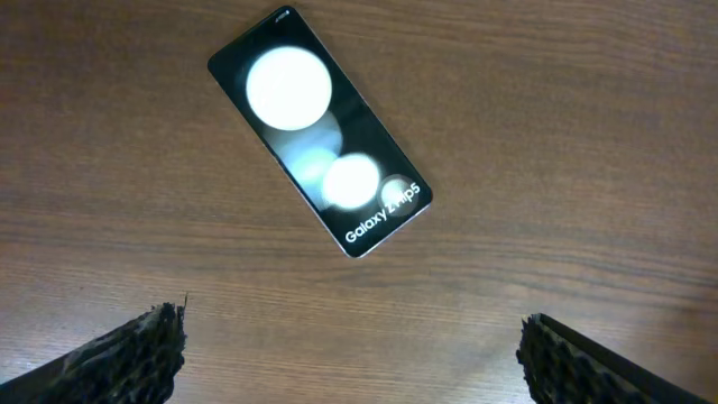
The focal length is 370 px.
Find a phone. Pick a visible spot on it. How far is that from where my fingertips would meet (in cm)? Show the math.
Where the fingertips would meet: pixel (355, 331), depth ≈ 9.5 cm
Phone: pixel (283, 80), depth ≈ 24.2 cm
Ahead = object depth - fingertip depth = 24.2 - 9.5 = 14.7 cm
Right of the fingertips ≈ -5.0 cm
Down from the fingertips ≈ -11.5 cm
Total distance = √(ahead² + right² + down²) = √(14.7² + (-5.0)² + (-11.5)²) = 19.3 cm
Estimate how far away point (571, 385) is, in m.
0.080
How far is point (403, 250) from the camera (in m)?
0.249
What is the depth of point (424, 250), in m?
0.250
